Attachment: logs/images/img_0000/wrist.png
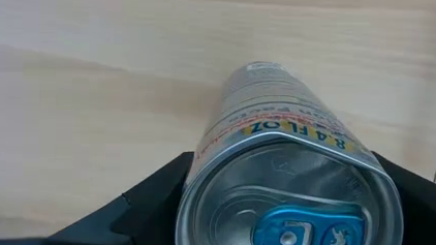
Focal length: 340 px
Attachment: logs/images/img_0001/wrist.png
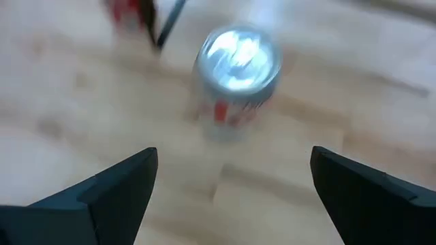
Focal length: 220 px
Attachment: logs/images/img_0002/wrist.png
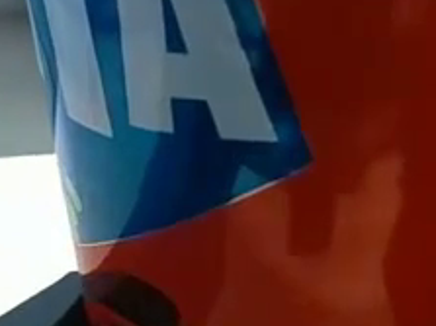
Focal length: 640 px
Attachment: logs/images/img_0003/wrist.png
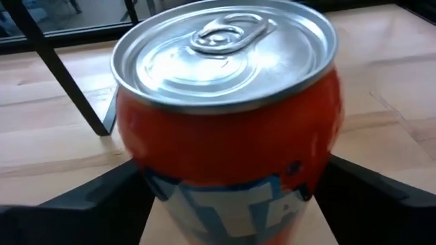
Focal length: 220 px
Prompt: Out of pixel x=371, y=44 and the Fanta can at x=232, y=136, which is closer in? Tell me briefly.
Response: The Fanta can at x=232, y=136, by the look of it.

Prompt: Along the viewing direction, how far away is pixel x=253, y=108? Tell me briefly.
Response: Roughly 64 millimeters from the viewpoint.

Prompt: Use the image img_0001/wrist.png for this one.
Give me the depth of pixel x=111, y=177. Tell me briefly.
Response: Around 73 millimeters.

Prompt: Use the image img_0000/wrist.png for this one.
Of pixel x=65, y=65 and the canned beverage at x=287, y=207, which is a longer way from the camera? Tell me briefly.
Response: Pixel x=65, y=65.

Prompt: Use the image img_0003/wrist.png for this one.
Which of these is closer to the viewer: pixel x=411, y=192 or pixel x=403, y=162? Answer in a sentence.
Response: Pixel x=411, y=192 is nearer.

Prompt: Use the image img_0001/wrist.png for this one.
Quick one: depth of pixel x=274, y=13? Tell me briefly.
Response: Around 314 millimeters.

